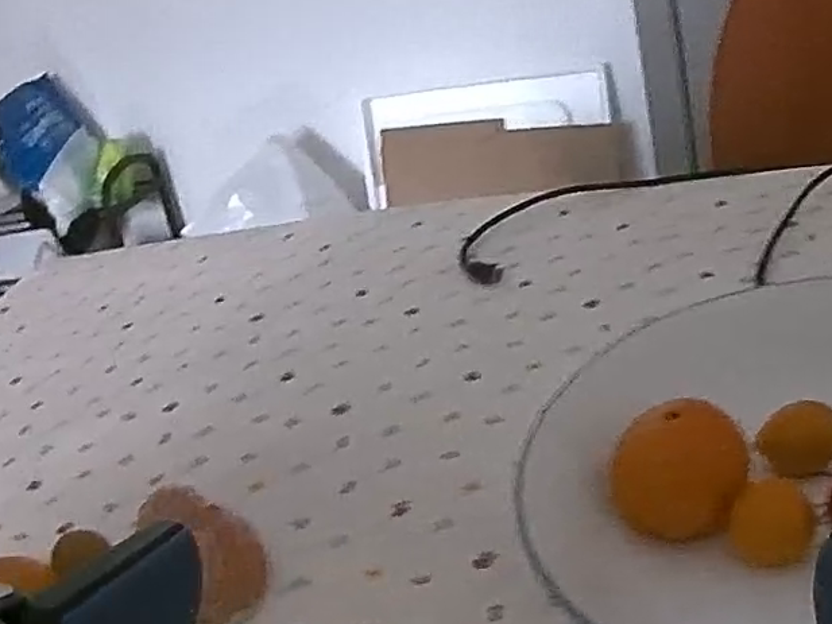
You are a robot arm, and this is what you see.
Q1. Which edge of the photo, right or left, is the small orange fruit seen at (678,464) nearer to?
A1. right

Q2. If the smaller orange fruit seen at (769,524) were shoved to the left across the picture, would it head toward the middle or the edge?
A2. the middle

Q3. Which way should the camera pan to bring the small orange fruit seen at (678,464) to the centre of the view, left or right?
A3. right

